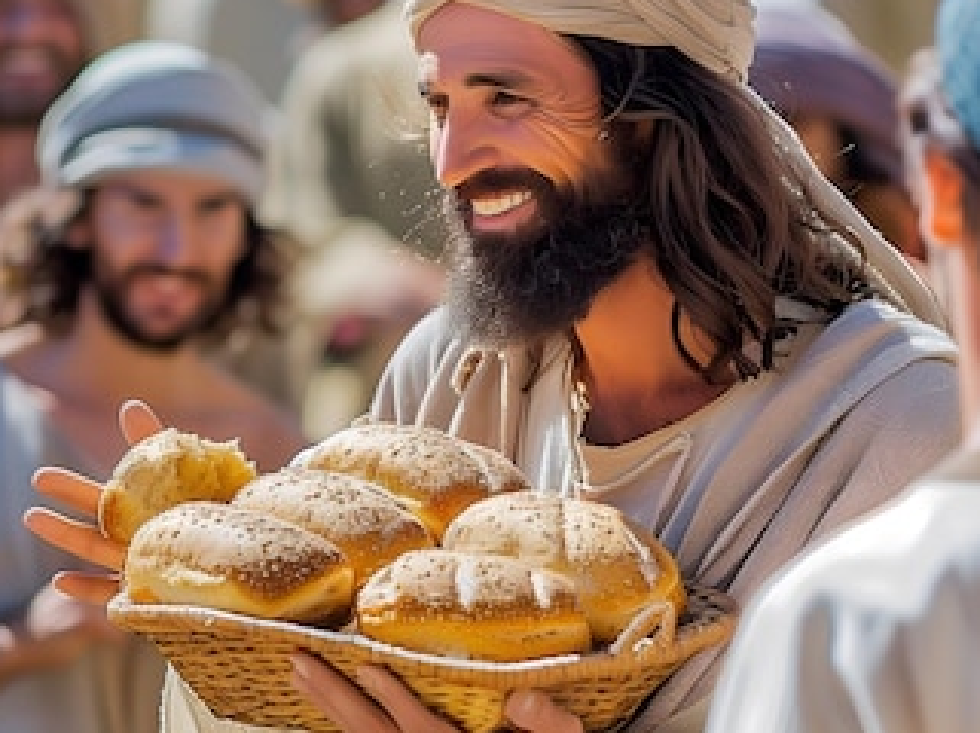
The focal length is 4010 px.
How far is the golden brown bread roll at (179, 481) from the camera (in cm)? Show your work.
Edge pixels: (99, 528), (255, 464)
Actual size ≈ 17.0 cm
Apparent size = √((255 - 99)² + (528 - 464)²) = 169 px
Distance from the camera = focal length × actual size / apparent size = 4010 × 17.0 / 169 = 403.4 cm
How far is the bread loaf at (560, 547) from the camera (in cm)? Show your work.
Edge pixels: (492, 496), (675, 613)
Actual size ≈ 20.2 cm
Apparent size = √((675 - 492)² + (613 - 496)²) = 217 px
Distance from the camera = focal length × actual size / apparent size = 4010 × 20.2 / 217 = 373.3 cm
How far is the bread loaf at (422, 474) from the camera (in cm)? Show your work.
Edge pixels: (290, 465), (527, 485)
Actual size ≈ 23.2 cm
Apparent size = √((527 - 290)² + (485 - 465)²) = 238 px
Distance from the camera = focal length × actual size / apparent size = 4010 × 23.2 / 238 = 390.9 cm
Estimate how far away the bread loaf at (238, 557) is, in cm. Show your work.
Edge pixels: (127, 548), (355, 578)
Actual size ≈ 21.3 cm
Apparent size = √((355 - 127)² + (578 - 548)²) = 230 px
Distance from the camera = focal length × actual size / apparent size = 4010 × 21.3 / 230 = 371.4 cm
